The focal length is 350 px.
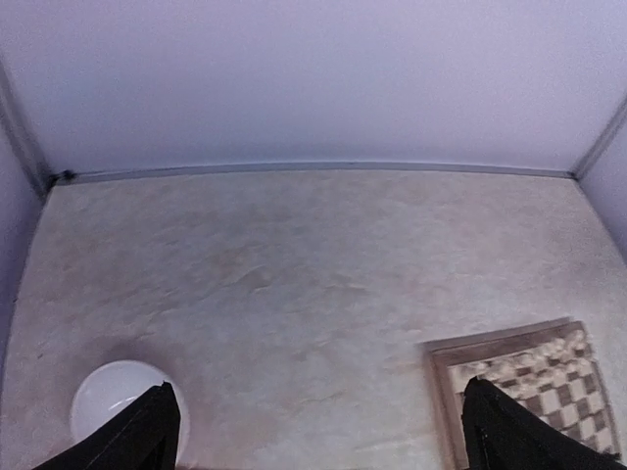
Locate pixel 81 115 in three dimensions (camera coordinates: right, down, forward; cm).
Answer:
(-34.4, -17.8, 41.0)

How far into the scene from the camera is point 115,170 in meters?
0.507

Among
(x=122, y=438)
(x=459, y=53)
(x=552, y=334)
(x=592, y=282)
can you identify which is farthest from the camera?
(x=592, y=282)

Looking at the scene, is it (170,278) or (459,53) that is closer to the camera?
(170,278)

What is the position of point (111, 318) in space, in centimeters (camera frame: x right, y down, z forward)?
(-24.2, 9.9, 35.6)

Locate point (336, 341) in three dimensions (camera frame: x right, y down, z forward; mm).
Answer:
(25, 122, 388)

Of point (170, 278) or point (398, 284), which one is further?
point (398, 284)

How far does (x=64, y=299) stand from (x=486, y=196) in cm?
69.7

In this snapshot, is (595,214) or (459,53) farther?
(595,214)

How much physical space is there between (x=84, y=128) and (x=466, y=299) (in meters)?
0.617

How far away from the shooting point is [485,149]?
2.050 ft

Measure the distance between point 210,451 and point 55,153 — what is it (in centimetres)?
50.0

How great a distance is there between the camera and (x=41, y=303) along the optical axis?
1.130 ft

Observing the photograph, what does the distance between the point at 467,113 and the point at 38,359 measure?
74.3 cm

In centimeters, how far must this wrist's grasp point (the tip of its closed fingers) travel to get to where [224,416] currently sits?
27.8

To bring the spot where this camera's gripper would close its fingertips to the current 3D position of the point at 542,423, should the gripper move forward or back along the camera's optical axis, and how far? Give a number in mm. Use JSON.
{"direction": "back", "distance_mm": 33}

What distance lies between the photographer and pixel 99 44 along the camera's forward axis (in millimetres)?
339

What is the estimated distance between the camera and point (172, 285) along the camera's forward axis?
1.301 feet

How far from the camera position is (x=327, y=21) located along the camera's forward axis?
15.29 inches

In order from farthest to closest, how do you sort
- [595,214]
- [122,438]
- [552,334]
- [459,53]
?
1. [595,214]
2. [459,53]
3. [552,334]
4. [122,438]

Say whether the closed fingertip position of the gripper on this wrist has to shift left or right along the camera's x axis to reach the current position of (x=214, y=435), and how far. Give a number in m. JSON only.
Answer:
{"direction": "left", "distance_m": 0.104}

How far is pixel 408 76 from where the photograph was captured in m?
0.475

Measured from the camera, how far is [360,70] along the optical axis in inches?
18.00

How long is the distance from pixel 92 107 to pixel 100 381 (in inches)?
14.68

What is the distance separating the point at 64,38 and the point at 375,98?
1.509ft

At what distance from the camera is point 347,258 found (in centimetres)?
46.0

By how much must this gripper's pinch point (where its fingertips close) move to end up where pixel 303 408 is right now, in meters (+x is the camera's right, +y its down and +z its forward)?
(-0.013, 0.132, 0.240)
